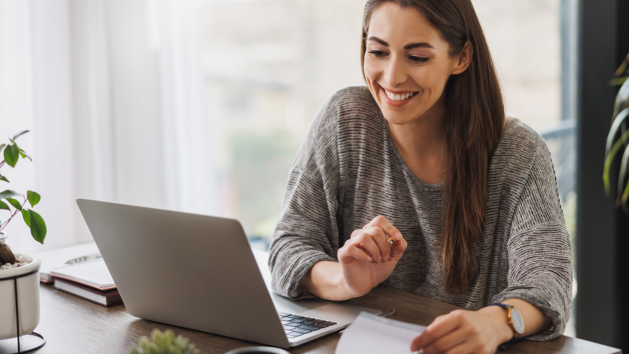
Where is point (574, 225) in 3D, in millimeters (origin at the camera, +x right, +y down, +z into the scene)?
(861, 159, 2121)

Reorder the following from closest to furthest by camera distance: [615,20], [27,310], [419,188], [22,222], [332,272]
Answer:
1. [27,310]
2. [332,272]
3. [419,188]
4. [615,20]
5. [22,222]

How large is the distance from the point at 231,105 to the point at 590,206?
1.85 metres

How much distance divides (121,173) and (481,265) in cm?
171

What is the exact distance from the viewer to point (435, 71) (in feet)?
4.26

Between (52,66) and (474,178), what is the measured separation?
1.74 meters

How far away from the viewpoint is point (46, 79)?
238 cm

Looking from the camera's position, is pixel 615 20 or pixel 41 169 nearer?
pixel 615 20

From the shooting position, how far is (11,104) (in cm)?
228

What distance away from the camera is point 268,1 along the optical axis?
303 cm

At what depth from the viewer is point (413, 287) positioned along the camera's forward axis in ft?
4.70

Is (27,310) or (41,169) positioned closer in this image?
(27,310)

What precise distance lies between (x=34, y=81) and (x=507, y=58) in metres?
1.77

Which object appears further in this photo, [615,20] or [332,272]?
[615,20]

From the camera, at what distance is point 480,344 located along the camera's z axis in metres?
0.84

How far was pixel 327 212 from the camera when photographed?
57.1 inches

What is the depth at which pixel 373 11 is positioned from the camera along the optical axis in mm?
1352

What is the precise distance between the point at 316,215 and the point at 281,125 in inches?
69.9

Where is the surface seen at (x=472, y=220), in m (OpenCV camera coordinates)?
(0.33, 0.09, 1.32)

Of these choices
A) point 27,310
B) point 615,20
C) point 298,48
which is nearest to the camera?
point 27,310

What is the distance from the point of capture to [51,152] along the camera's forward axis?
95.8 inches

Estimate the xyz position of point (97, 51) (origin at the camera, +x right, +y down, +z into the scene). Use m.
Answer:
(-0.85, -0.49, 2.51)

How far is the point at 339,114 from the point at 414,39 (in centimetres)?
30
